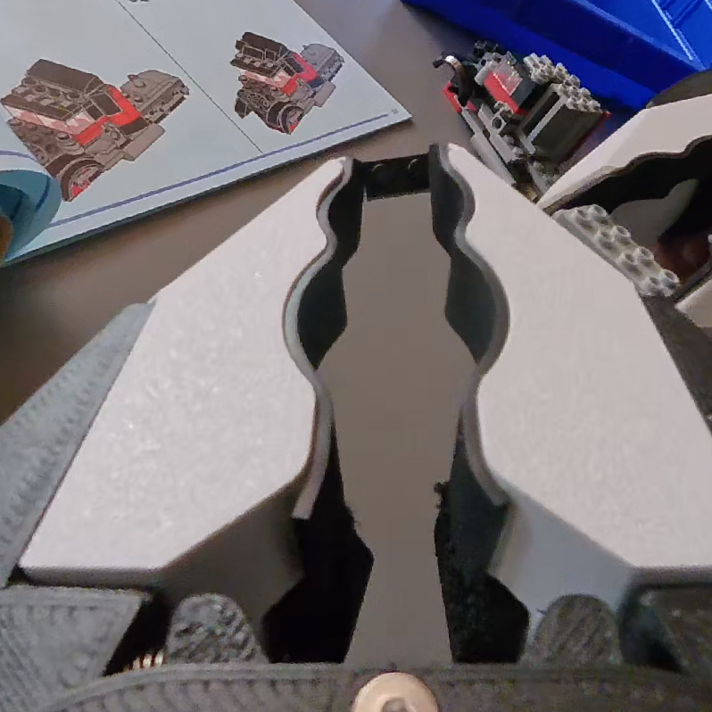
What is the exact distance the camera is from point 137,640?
67mm

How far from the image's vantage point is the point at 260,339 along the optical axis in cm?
9.1

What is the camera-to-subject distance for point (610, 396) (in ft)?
0.267

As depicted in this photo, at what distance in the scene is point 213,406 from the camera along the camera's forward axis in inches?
3.26

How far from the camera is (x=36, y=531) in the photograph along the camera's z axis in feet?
0.238

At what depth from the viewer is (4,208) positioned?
0.542ft

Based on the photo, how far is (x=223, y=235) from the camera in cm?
22.2

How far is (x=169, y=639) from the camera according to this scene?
7.0cm
